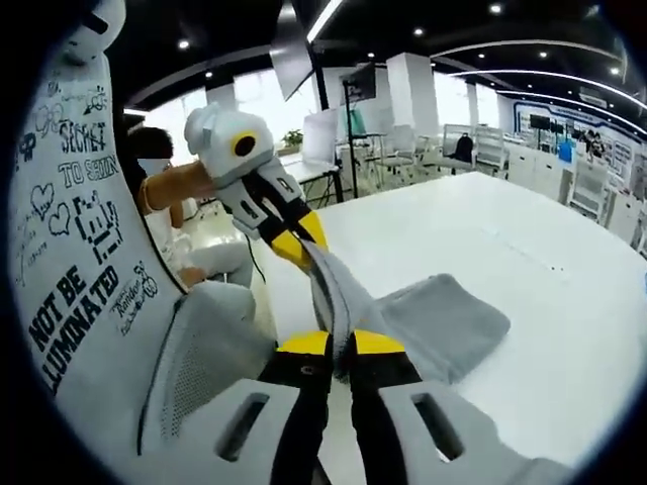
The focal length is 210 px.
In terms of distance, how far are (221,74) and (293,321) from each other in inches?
203.81

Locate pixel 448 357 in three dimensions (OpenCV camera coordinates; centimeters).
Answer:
(15.9, 16.9, 23.0)

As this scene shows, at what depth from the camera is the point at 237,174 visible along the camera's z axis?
20.3 cm

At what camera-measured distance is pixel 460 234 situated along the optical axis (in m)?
0.50

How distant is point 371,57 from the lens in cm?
350.2

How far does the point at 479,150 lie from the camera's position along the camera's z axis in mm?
2285

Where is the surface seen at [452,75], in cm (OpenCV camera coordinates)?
(313.7, -425.0, 378.3)

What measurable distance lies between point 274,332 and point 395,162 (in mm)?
3194

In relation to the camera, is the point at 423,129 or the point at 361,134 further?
the point at 423,129

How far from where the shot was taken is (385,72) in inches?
157.33

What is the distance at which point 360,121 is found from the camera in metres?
1.77

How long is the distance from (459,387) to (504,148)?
3102 millimetres

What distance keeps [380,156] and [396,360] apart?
11.449ft

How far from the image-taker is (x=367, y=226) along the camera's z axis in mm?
615

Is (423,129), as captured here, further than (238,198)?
Yes

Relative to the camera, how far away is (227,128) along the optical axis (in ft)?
0.54

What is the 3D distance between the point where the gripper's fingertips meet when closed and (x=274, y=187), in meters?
0.17

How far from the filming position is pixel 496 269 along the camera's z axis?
36.4 centimetres

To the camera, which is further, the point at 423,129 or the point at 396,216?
the point at 423,129

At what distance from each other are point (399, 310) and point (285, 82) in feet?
3.52

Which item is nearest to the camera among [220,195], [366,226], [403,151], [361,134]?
[220,195]

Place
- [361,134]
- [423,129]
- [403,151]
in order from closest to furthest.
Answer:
[361,134]
[403,151]
[423,129]

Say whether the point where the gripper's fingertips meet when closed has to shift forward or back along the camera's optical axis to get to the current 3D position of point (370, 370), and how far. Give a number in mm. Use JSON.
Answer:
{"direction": "back", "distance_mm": 57}

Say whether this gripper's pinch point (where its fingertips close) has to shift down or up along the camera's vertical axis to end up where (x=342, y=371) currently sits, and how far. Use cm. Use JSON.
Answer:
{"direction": "down", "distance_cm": 2.1}

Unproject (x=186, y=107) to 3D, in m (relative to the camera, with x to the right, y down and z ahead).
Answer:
(-3.209, -2.796, 3.193)

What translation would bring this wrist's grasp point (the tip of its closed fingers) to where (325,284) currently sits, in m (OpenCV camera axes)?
(-0.017, -0.022, 0.017)

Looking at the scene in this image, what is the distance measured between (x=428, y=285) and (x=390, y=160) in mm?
3154
